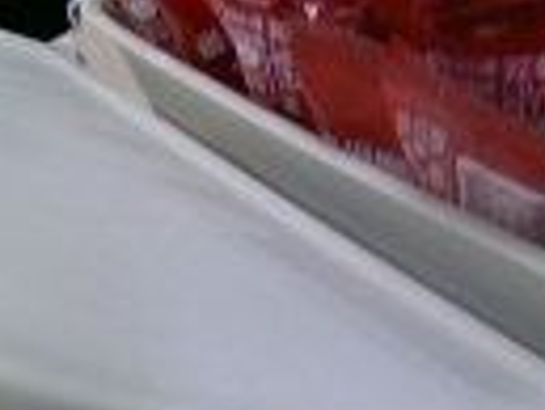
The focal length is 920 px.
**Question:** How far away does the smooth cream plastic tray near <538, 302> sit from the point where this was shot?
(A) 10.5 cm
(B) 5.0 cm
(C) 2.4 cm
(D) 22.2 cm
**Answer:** (A) 10.5 cm

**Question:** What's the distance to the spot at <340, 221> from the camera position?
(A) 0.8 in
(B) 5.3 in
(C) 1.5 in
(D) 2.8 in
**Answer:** (B) 5.3 in

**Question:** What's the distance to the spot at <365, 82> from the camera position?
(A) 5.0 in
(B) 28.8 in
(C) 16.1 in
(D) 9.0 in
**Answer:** (A) 5.0 in

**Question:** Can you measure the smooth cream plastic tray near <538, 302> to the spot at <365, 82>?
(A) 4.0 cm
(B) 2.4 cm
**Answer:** (A) 4.0 cm

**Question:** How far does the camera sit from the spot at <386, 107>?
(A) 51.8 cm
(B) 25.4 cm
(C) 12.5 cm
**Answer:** (C) 12.5 cm

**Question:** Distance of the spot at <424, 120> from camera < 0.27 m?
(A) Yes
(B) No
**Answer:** (A) Yes

